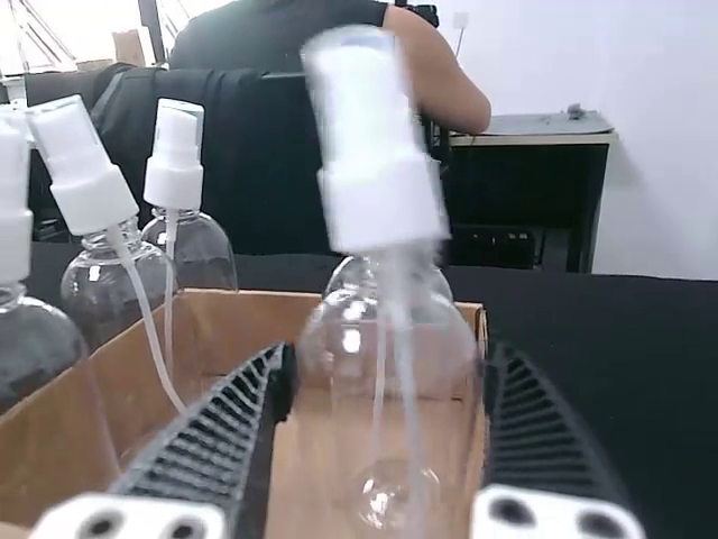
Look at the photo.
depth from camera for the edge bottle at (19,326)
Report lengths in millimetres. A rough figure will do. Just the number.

139

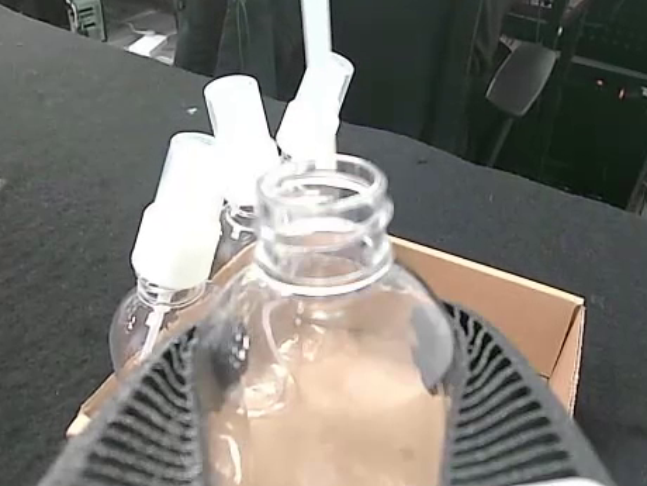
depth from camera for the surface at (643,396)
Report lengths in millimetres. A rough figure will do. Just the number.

326

